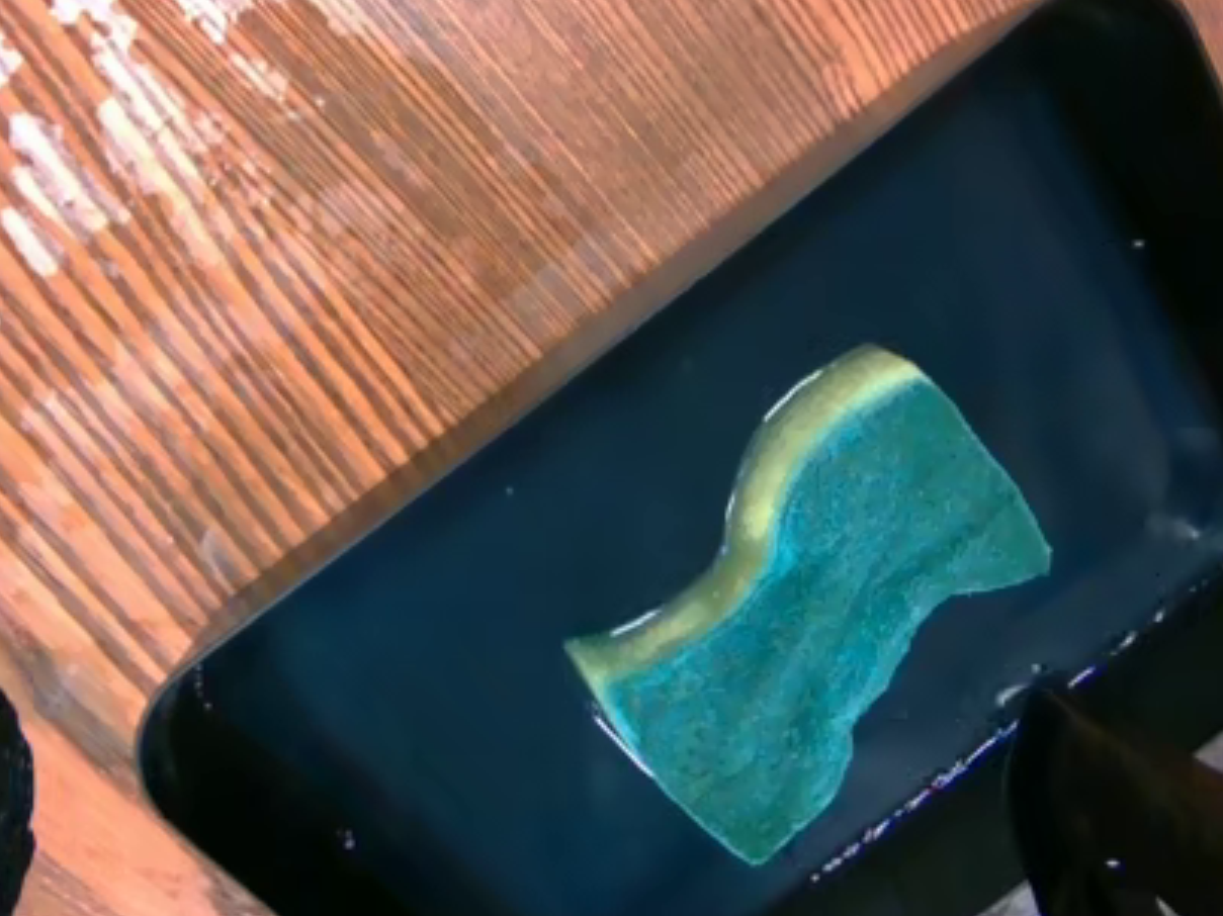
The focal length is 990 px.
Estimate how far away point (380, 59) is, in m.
0.214
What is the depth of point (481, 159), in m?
0.223
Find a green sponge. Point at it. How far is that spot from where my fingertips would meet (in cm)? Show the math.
Where the fingertips would meet: at (510, 741), depth ≈ 9.5 cm
Green sponge: at (878, 517), depth ≈ 22.6 cm
Ahead = object depth - fingertip depth = 22.6 - 9.5 = 13.1 cm
Right of the fingertips ≈ 8.3 cm
Down from the fingertips ≈ -0.5 cm
Straight-line distance = sqrt(ahead^2 + right^2 + down^2) = sqrt(13.1^2 + 8.3^2 + (-0.5)^2) = 15.5 cm
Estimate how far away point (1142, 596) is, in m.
0.277
